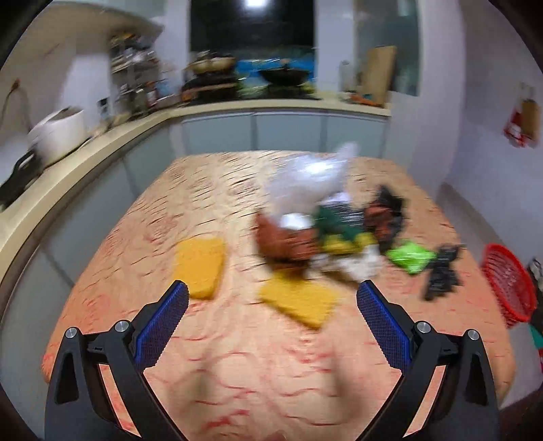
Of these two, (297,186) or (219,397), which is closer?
(219,397)

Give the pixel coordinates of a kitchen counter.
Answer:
[103, 139]

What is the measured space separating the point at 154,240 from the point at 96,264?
4.49 inches

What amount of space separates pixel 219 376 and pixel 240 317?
6.7 cm

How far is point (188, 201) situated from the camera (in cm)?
36.9

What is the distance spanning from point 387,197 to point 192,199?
0.325 meters

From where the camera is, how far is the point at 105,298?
0.199 metres

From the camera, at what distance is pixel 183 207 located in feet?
1.168

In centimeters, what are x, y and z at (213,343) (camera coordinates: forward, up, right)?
(17.3, -11.4, -5.5)

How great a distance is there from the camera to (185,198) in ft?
1.233

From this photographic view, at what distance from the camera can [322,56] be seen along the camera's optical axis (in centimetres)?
111.4

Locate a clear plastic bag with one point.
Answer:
(306, 184)

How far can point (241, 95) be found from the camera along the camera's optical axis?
1043 mm

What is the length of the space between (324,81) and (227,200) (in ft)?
4.686

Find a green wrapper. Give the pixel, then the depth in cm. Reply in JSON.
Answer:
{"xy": [411, 254], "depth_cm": 22.7}

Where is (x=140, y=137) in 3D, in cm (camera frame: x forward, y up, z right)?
(64.2, 33.8, -50.4)

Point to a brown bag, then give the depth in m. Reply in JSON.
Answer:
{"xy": [284, 240], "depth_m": 0.193}

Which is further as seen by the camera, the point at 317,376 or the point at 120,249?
the point at 120,249

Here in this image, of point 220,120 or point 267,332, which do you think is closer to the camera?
point 267,332

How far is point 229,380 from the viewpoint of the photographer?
14.5 cm

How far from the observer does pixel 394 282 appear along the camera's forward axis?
0.726ft
